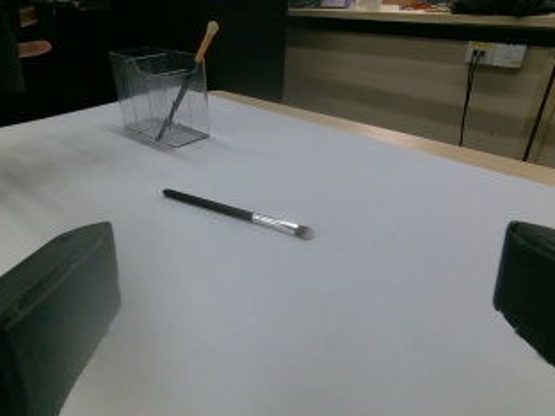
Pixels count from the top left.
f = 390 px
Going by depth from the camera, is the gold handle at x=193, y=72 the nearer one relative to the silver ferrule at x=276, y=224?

Nope.

